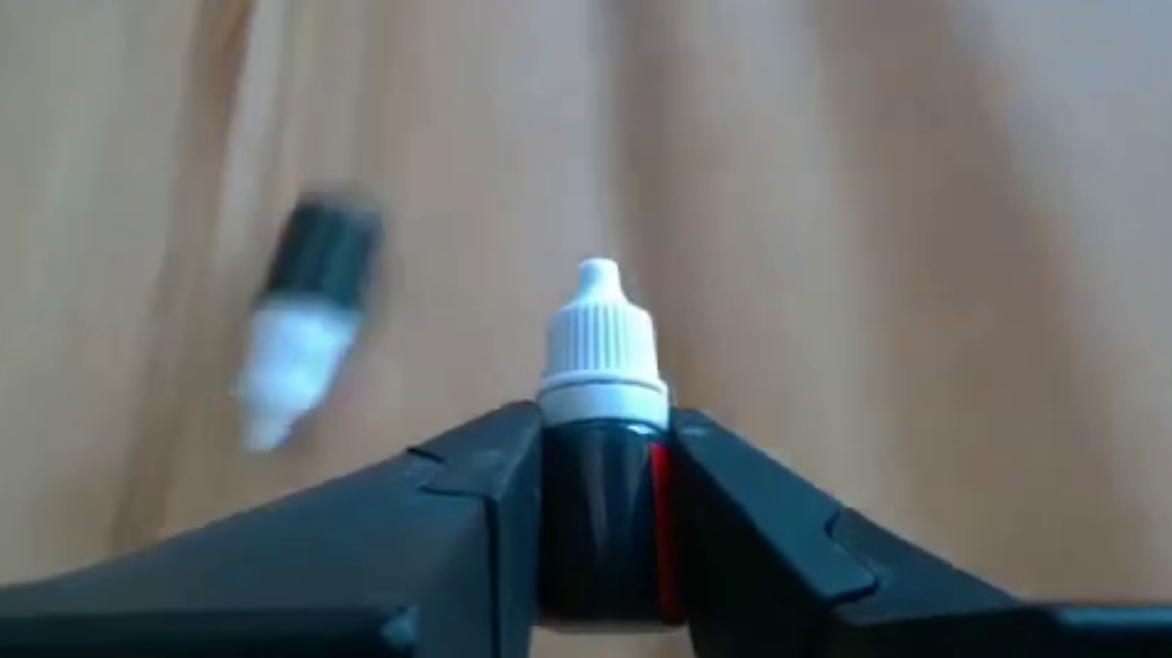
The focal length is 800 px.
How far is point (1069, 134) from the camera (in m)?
0.16
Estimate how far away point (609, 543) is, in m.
0.09
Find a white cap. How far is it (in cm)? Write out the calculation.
Position in the image: (604, 385)
Edges: (546, 341), (652, 344)
Apparent span = √((652 − 546)² + (344 − 341)²) = 106 px
Physical span ≈ 1.4 cm
Depth = focal length × physical span / apparent span = 800 × 1.4 / 106 = 10.6 cm
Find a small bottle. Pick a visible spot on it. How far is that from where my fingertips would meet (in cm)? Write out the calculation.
Where the fingertips would meet: pixel (614, 438), depth ≈ 10.9 cm
Small bottle: pixel (604, 582), depth ≈ 8.6 cm
Ahead = object depth − fingertip depth = 8.6 − 10.9 = -2.3 cm
Right of the fingertips ≈ -0.3 cm
Down from the fingertips ≈ 1.2 cm
Straight-line distance = √(ahead² + right² + down²) = √((-2.3)² + (-0.3)² + 1.2²) = 2.6 cm
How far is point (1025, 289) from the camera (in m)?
0.15
